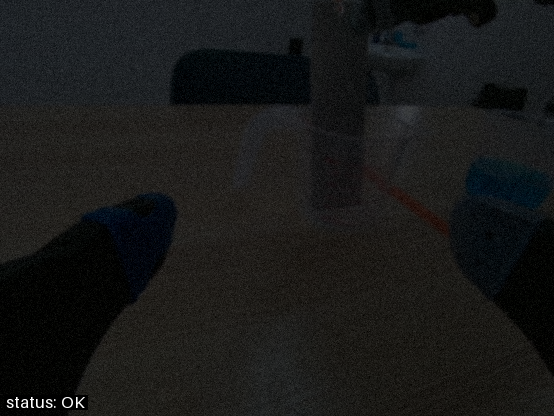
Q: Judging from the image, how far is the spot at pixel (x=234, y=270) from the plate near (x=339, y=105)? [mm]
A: 144mm
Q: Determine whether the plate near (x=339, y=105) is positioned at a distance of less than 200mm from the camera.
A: no
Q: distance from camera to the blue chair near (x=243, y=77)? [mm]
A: 689mm
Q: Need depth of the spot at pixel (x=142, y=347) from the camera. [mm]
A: 176mm
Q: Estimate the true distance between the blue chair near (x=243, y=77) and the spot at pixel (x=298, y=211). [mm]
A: 476mm
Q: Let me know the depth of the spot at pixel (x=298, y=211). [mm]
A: 312mm
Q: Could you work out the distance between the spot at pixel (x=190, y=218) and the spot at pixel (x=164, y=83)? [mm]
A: 1441mm
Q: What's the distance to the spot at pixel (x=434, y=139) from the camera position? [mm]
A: 554mm
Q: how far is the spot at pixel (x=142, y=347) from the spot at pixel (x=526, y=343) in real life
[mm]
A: 224mm
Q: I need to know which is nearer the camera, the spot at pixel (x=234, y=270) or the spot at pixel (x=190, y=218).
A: the spot at pixel (x=234, y=270)
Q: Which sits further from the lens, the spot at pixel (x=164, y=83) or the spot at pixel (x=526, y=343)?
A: the spot at pixel (x=164, y=83)
